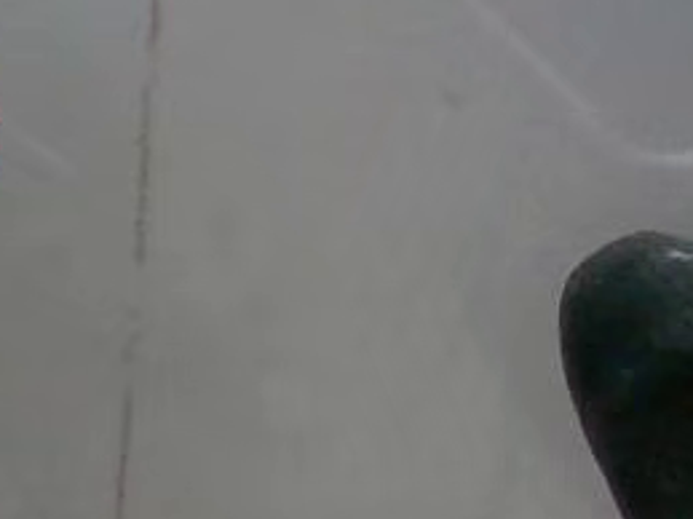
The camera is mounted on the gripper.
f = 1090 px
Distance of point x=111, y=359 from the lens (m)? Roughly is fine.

0.36m

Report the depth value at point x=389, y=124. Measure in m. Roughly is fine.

0.39m

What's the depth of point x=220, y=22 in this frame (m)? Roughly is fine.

0.32m

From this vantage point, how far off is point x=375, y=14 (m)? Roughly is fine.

0.36m

